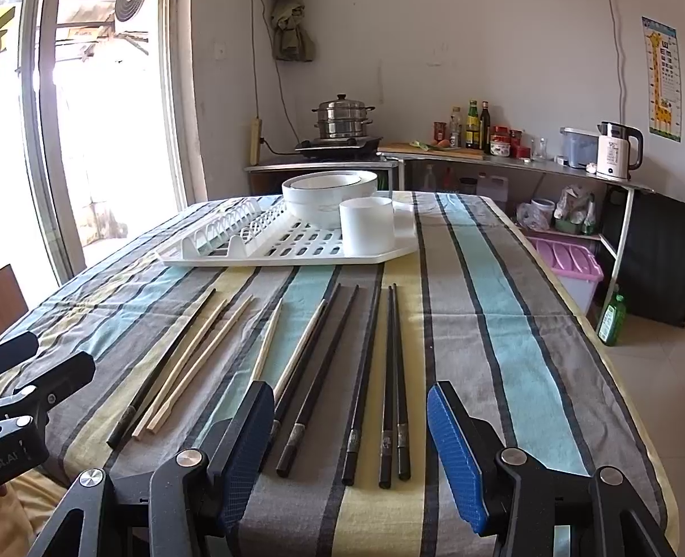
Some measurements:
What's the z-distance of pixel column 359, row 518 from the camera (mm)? 148 mm.
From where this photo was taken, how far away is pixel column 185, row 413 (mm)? About 218 mm from the camera.
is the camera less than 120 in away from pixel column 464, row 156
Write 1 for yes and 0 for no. 1
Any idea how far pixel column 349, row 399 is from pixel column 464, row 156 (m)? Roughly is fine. Around 1.25 m, point to point.
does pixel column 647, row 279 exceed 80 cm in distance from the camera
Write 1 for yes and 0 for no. 1
